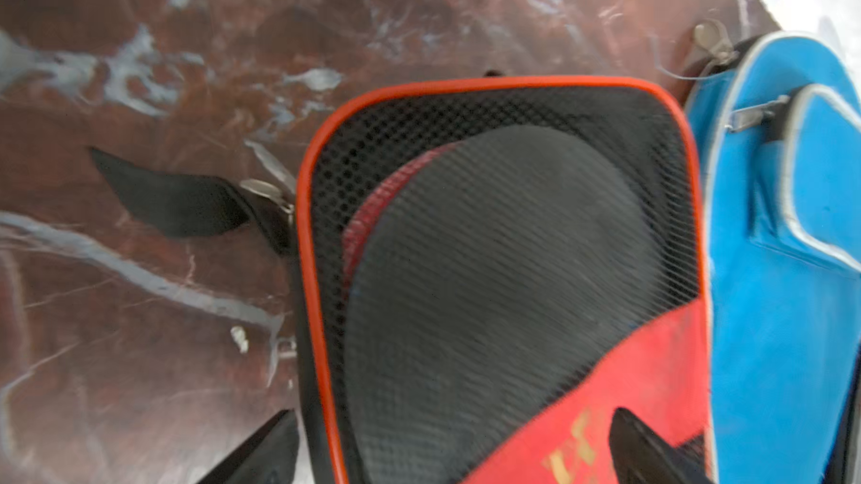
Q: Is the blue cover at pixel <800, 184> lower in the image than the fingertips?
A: No.
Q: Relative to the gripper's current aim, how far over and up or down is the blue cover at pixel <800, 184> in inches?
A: Approximately 7.1 in right and 1.6 in up.
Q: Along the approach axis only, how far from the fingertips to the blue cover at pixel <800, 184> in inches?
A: Approx. 3.9 in.
